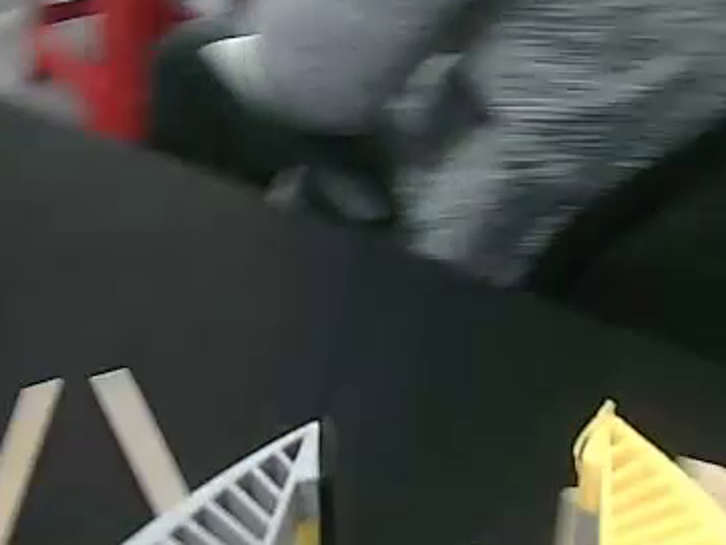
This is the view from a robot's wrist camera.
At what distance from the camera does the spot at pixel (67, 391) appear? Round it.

about 0.40m

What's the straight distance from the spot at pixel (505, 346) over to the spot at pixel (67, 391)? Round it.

about 0.22m

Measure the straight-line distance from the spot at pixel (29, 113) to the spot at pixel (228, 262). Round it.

about 0.15m

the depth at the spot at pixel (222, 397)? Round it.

about 0.42m

